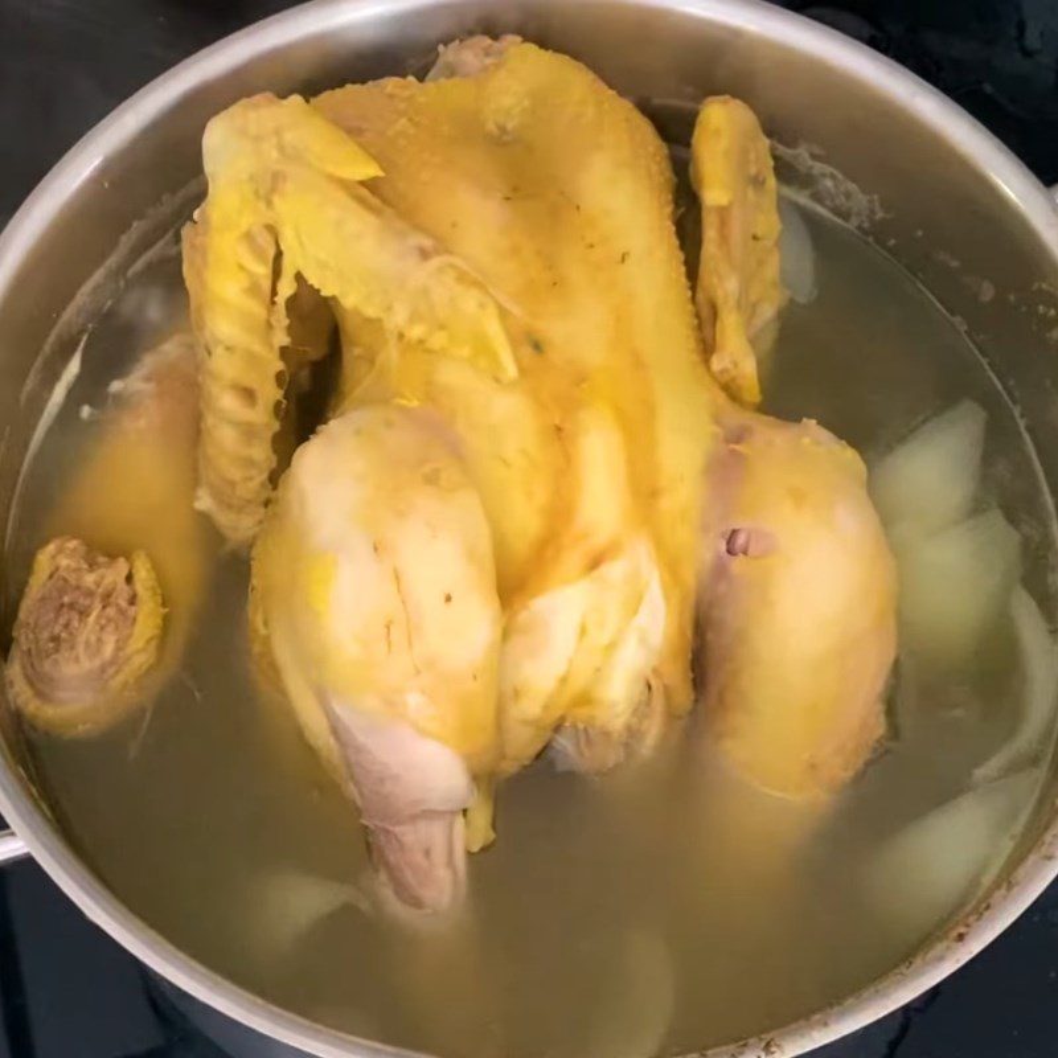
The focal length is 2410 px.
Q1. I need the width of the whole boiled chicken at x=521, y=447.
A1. Around 20 centimeters, I'd say.

